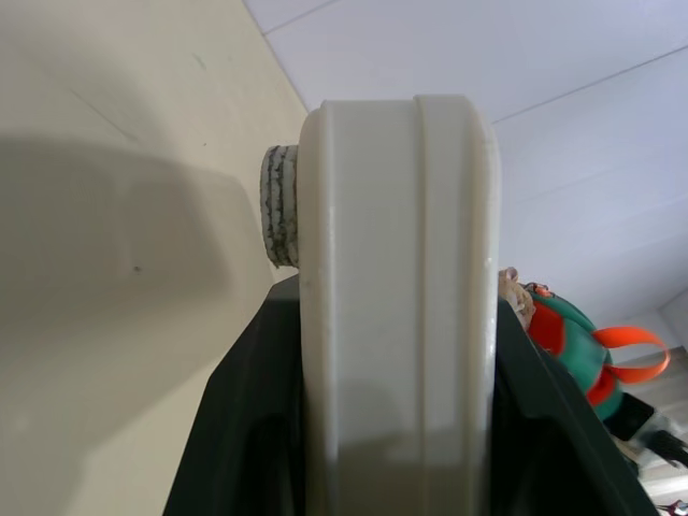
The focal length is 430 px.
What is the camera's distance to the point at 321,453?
0.060m

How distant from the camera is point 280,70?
0.450 m

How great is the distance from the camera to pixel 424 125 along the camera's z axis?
0.063m

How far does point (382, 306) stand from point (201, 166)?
184mm

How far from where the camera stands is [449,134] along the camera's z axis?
62mm

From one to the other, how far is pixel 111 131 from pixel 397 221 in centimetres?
14.4

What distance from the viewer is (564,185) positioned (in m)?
0.847

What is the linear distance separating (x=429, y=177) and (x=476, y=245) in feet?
0.039

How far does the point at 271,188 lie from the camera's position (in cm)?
7.0

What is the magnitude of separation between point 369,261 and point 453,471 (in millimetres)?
32

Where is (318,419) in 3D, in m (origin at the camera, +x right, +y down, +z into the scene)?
(-0.004, 0.023, 0.061)

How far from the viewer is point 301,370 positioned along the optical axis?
0.063 meters

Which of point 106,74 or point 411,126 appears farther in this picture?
point 106,74

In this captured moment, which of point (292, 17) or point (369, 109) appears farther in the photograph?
point (292, 17)

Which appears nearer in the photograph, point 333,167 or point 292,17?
point 333,167

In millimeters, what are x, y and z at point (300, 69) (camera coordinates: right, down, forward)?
(-59, -257, 570)

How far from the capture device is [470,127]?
0.062 meters

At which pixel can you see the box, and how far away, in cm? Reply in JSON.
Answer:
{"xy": [398, 269], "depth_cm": 6.1}
